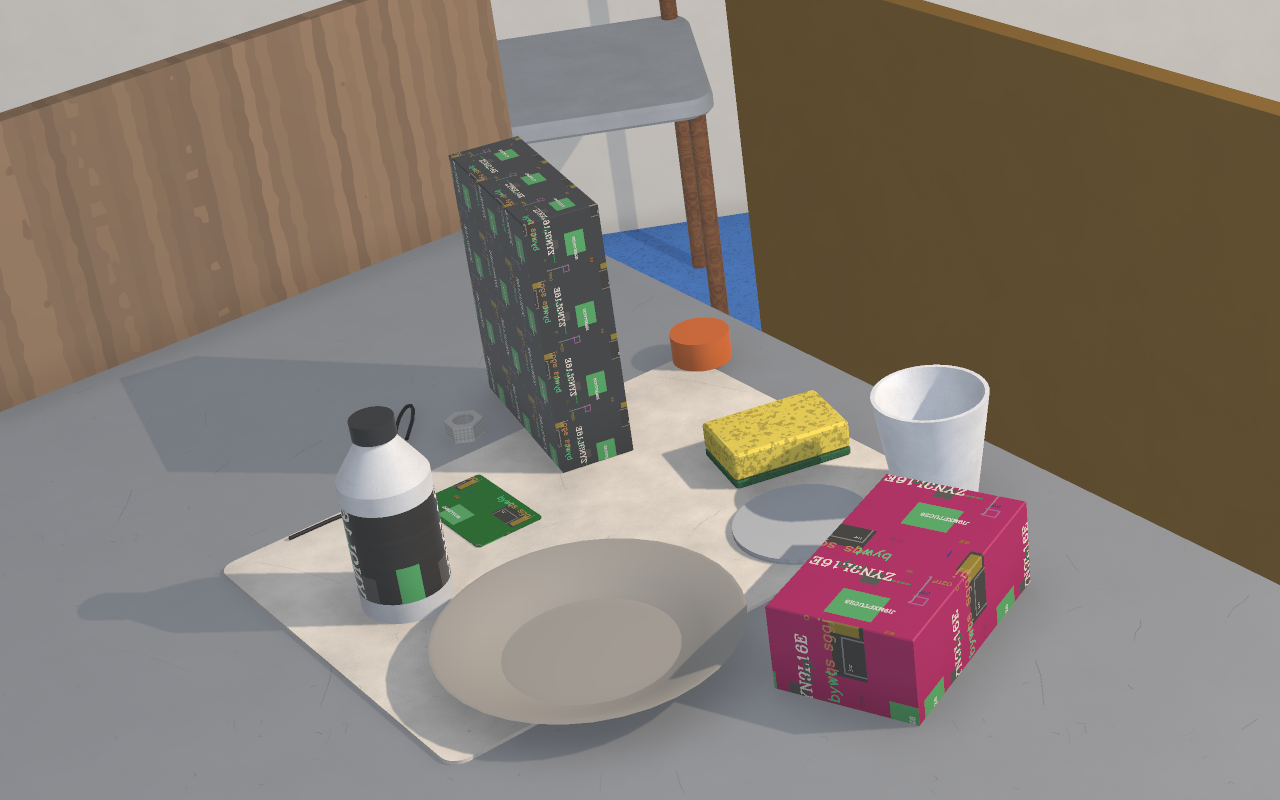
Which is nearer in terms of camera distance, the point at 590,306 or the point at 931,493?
the point at 931,493

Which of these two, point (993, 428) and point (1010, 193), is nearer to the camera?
point (1010, 193)

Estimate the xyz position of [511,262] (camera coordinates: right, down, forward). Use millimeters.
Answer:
(-90, -97, 1575)

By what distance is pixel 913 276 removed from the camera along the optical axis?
2059 millimetres

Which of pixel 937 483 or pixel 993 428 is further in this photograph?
pixel 993 428

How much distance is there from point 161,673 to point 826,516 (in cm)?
45.2

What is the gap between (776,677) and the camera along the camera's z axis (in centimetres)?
135.4

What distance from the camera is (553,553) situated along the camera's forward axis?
4.864 ft

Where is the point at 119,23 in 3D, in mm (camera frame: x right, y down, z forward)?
(-897, -649, 3861)

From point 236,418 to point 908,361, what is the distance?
675 mm

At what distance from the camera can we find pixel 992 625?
1.38 meters

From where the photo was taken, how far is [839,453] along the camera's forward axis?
1.58 metres

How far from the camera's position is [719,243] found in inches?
138.36

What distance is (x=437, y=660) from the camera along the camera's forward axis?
4.558ft

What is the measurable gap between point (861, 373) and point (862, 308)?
75 millimetres

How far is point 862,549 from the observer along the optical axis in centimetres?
137.1

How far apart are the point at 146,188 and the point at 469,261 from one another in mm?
319

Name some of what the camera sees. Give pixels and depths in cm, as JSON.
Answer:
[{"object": "cylinder", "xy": [700, 344], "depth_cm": 171.4}, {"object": "cup", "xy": [933, 441], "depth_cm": 146.3}]
